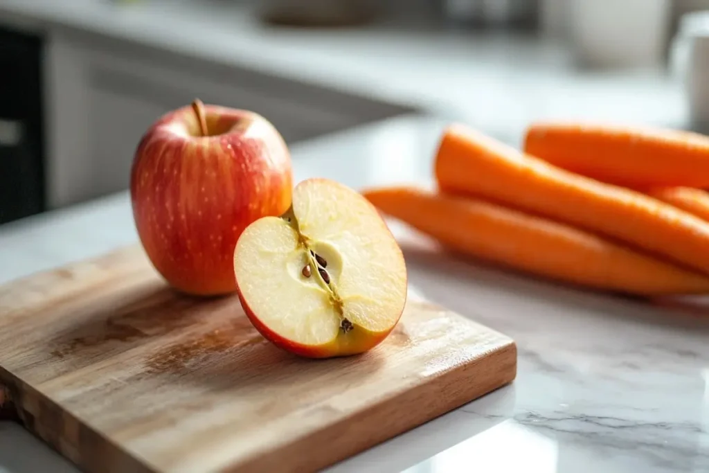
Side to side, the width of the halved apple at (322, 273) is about 7 cm.
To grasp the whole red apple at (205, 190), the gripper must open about 8 cm.
